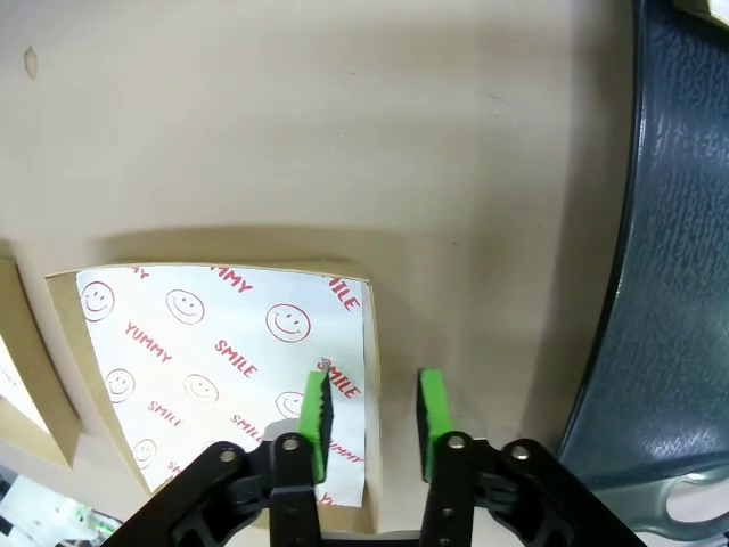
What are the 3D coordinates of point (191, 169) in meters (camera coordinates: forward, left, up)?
(0.132, 0.062, 0.040)

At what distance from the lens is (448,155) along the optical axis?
121 millimetres

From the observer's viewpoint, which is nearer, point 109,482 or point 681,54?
point 681,54

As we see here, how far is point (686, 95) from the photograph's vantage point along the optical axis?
0.321 feet

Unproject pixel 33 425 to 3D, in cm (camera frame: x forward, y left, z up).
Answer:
(21.8, 24.7, -10.5)

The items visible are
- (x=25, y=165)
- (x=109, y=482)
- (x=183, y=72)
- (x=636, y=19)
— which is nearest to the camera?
(x=636, y=19)

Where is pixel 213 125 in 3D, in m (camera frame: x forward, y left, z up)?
(0.124, 0.052, 0.052)

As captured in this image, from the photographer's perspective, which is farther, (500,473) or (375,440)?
(375,440)

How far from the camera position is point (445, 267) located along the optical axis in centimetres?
13.9

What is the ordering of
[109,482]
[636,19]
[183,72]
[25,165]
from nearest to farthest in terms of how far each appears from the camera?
[636,19] → [183,72] → [25,165] → [109,482]

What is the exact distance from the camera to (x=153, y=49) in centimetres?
11.3

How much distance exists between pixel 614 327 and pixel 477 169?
0.266 feet

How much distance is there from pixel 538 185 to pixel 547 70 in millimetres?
37

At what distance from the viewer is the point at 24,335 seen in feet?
0.557

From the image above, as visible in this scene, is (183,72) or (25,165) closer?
(183,72)

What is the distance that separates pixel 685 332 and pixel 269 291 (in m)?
0.169

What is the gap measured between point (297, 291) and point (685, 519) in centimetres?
26.0

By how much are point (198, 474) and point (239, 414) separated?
99mm

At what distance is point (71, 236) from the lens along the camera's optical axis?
15.1 cm

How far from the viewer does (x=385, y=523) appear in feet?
0.701

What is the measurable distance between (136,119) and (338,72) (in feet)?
0.250

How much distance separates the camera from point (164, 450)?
191 millimetres

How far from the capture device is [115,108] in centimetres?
12.3
